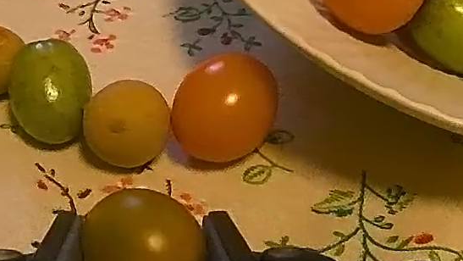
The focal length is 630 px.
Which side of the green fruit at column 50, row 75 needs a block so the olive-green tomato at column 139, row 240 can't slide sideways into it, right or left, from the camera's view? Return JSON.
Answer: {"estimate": "right"}
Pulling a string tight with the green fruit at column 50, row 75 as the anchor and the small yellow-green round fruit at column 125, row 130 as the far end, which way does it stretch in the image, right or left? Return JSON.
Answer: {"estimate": "right"}
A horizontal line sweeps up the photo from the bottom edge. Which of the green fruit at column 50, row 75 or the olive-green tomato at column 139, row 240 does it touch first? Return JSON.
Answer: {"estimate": "the olive-green tomato"}
